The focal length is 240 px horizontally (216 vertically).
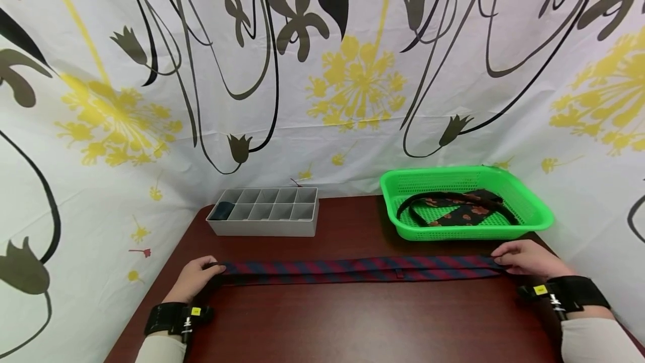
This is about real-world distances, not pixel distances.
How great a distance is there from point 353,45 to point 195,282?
2.151 ft

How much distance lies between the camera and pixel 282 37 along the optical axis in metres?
0.486

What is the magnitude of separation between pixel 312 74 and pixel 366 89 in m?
0.134

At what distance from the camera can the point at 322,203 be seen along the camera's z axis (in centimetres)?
80.0

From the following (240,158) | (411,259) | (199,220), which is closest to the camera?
(411,259)

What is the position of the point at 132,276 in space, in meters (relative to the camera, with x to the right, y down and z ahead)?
(-0.448, 0.253, 0.564)

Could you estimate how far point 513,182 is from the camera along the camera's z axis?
66.4cm

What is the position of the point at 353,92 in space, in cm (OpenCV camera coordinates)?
(8.1, -23.8, 57.3)

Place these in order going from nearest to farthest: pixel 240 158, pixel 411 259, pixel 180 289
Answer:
pixel 180 289
pixel 411 259
pixel 240 158

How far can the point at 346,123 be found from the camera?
24.52 inches

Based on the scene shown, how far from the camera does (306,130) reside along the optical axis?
641 mm

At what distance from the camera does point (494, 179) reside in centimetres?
71.0

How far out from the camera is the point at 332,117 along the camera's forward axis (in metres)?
0.610

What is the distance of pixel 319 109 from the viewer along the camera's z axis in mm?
599

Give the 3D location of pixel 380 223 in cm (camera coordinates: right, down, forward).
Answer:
(18.0, 13.9, 70.2)

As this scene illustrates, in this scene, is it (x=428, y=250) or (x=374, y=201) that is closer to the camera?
(x=428, y=250)

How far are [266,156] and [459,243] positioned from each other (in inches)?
22.84

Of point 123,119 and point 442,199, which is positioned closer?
point 123,119

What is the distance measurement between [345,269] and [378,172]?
0.340m

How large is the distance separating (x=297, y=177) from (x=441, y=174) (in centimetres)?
45.1

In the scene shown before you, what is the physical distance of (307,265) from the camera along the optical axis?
59.0 cm

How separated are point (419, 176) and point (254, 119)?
526mm

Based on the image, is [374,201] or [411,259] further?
[374,201]
